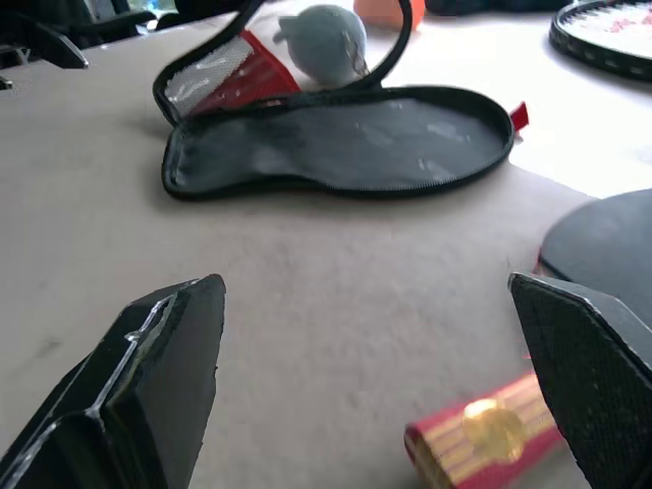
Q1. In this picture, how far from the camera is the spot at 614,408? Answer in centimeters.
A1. It's about 6.4 centimeters away.

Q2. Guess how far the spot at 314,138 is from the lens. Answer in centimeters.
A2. It's 30.1 centimeters away.

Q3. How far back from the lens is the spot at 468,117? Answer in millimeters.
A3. That's 297 millimeters.

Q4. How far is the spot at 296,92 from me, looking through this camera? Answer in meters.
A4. Looks like 0.375 meters.

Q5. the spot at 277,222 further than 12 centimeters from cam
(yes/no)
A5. Yes.

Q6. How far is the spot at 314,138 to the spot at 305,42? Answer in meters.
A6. I'd say 0.137 meters.

